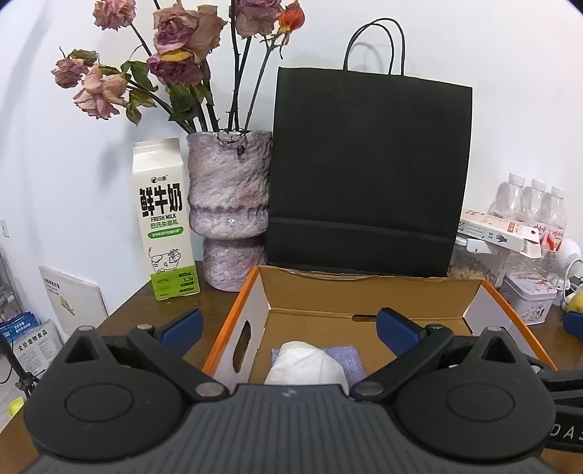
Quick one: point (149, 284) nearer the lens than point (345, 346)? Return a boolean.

False

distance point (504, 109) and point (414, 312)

In the real scene, point (504, 109) and point (414, 312) are separated by 39.0 centimetres, point to point.

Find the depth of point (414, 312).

In this image, the depth of point (414, 312) is roughly 34.9 centimetres.

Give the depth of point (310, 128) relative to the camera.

Point (310, 128) lies at roughly 31.3 centimetres from the camera.

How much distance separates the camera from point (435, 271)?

From where the picture was taken, point (435, 271) is about 33.6 centimetres away.

